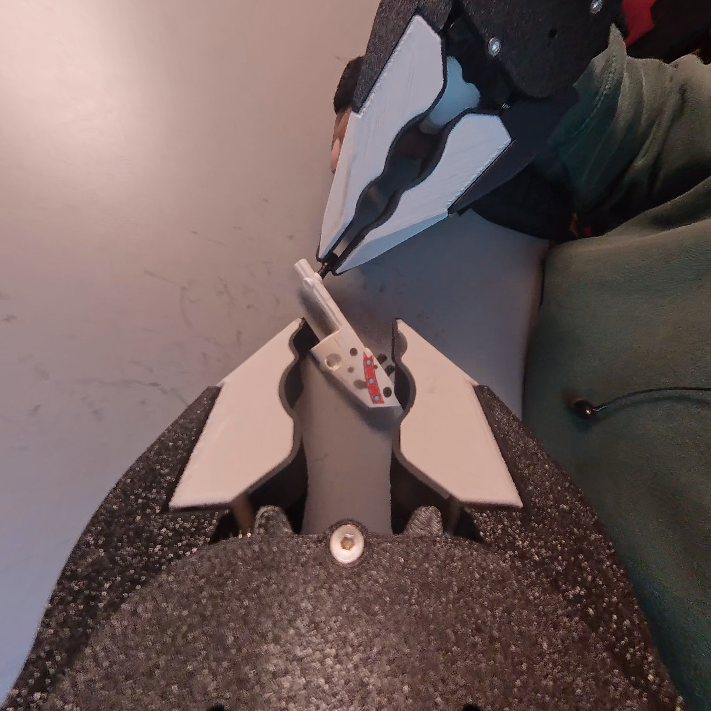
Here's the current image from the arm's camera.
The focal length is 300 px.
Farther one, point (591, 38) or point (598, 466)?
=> point (598, 466)
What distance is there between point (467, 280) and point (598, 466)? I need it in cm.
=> 16.2
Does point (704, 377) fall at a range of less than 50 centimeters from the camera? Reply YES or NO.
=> YES
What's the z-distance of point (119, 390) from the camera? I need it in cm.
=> 11.8
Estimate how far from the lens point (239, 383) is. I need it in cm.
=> 9.6
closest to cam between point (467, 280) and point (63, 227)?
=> point (63, 227)
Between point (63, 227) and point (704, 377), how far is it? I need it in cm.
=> 34.2
